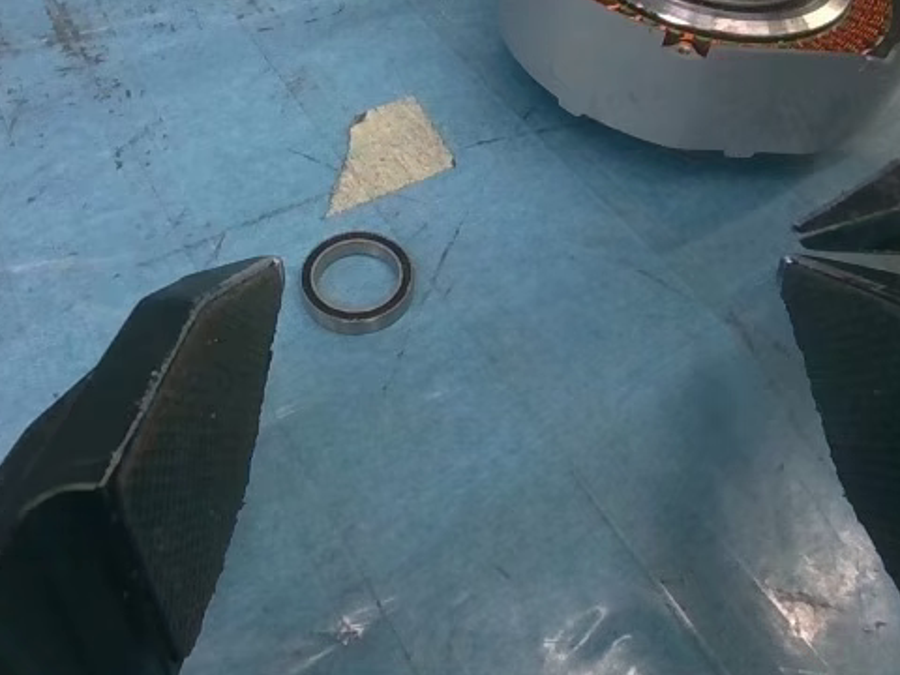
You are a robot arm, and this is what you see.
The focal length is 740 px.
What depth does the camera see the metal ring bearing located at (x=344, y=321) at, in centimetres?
12.4 cm.
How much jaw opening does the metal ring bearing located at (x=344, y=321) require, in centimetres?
1.9 cm.
